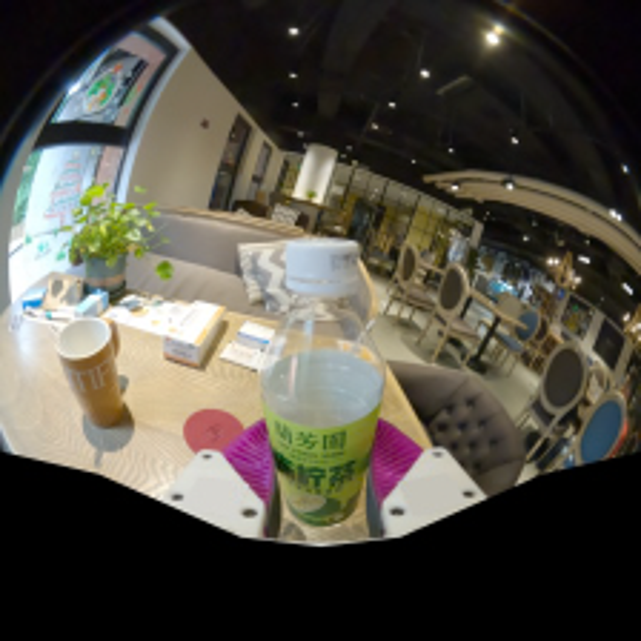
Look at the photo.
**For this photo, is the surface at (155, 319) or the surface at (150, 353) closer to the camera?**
The surface at (150, 353)

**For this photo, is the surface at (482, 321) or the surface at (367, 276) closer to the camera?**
The surface at (367, 276)

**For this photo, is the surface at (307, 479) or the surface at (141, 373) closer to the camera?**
The surface at (307, 479)

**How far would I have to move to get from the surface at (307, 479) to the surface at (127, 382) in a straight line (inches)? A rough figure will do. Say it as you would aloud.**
Fourteen inches

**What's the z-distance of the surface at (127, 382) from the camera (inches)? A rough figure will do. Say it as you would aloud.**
Twelve inches

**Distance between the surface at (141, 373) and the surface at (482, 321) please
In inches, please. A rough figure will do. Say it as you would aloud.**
One hundred fifty-three inches

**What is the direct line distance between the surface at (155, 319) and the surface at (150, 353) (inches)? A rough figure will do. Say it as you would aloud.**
Five inches

